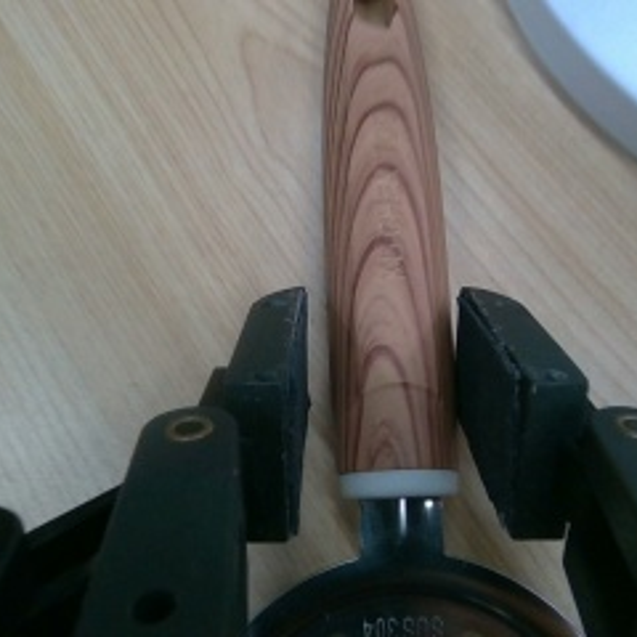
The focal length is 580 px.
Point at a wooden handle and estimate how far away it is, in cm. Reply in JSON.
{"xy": [386, 258], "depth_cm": 9.0}
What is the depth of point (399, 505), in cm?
8.4
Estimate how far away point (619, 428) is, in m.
0.07
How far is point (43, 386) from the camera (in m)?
0.12
